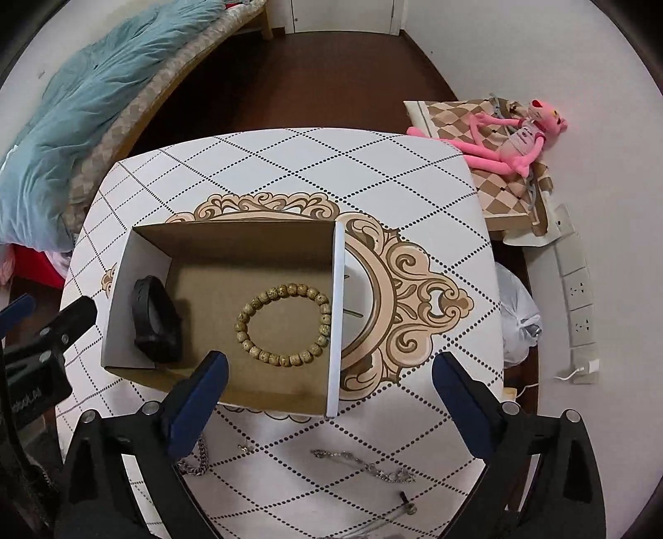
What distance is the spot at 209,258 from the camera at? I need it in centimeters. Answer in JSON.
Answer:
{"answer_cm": 22}
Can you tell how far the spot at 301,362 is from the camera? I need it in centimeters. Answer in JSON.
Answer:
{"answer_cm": 20}
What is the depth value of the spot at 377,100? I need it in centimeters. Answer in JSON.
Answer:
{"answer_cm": 96}
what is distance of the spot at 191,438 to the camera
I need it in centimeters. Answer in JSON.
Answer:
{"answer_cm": 7}
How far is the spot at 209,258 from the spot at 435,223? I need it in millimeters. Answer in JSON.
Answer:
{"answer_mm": 220}
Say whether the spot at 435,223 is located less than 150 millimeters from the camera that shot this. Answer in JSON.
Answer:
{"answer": false}
